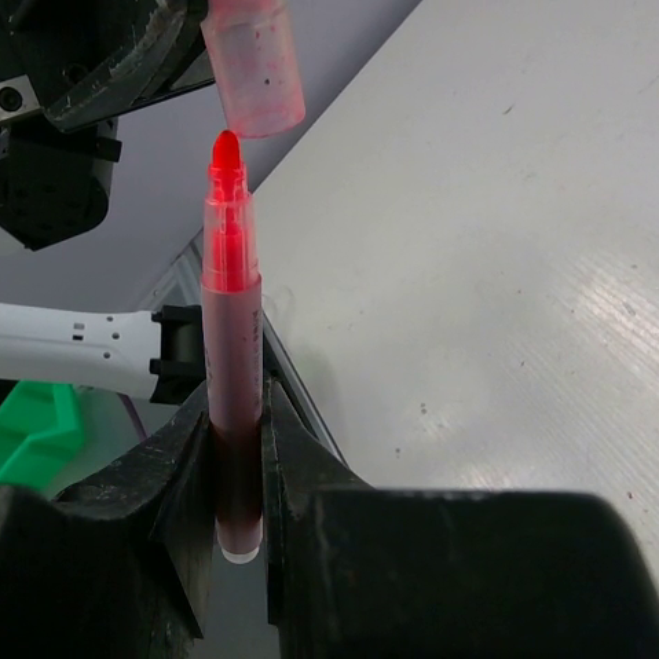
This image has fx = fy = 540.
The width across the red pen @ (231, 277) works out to 1.0 cm.
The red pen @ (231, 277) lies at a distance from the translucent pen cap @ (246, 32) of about 3.7 cm.
